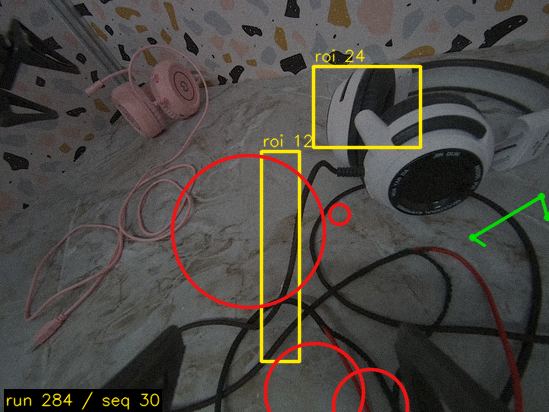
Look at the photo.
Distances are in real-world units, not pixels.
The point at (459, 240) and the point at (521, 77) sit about 198 millimetres from each other.
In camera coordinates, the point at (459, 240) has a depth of 193 millimetres.
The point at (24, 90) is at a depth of 563 millimetres.
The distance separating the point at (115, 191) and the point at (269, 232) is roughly 337 millimetres.
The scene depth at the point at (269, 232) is 270 millimetres.
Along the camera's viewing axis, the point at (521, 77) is 235 millimetres out.
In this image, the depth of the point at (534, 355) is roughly 140 millimetres.
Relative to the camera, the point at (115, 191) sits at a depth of 444 millimetres.
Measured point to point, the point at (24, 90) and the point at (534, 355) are 911 millimetres apart.
